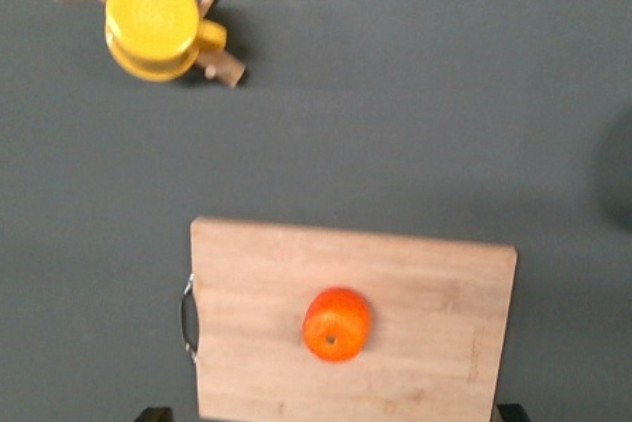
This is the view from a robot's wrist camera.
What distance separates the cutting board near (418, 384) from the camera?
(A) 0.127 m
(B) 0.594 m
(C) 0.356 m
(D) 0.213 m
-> (B) 0.594 m
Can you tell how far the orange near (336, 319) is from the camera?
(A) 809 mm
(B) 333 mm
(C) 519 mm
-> (C) 519 mm
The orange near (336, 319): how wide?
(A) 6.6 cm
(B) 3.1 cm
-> (A) 6.6 cm
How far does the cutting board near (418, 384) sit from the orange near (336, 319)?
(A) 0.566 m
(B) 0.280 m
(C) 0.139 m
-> (C) 0.139 m
